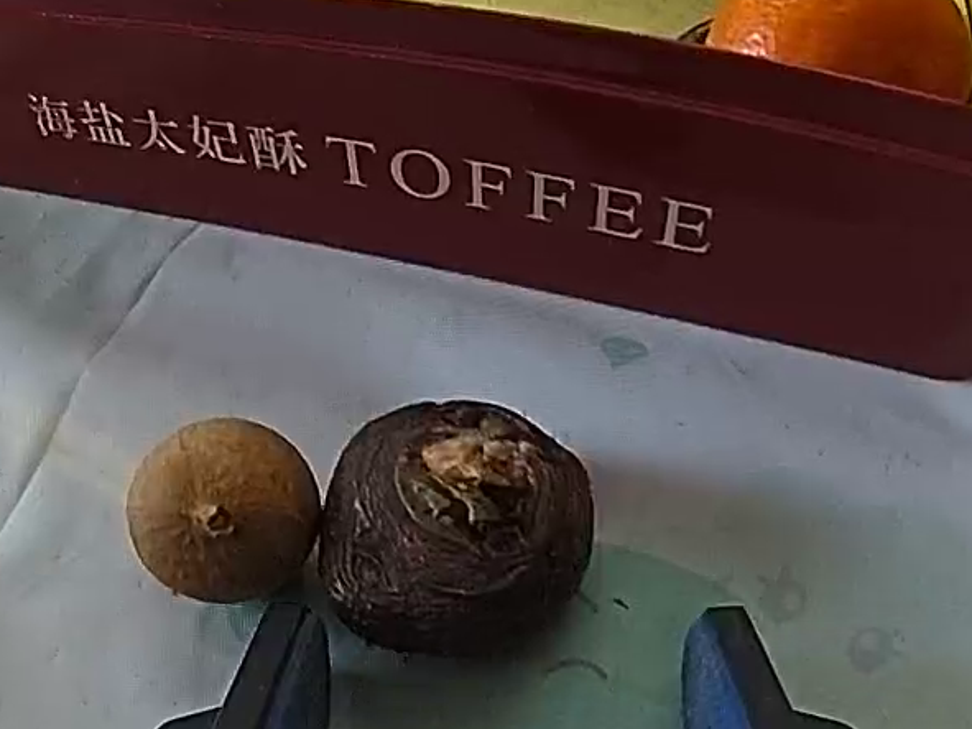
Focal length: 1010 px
**Question:** If I pad the canvas so the orange @ [823, 4] ends up centred, which side needs no padding, left or right?
**Answer:** left

**Question:** Suppose the orange @ [823, 4] and a cup placed at the exact middle of the image trade positions. Which way does the orange @ [823, 4] travel, right or left?
**Answer:** left

**Question:** With y pointing up, when moving the mouse from the dark wrinkled fruit @ [458, 517] to the orange @ [823, 4], is the vertical offset negative or positive?
**Answer:** positive

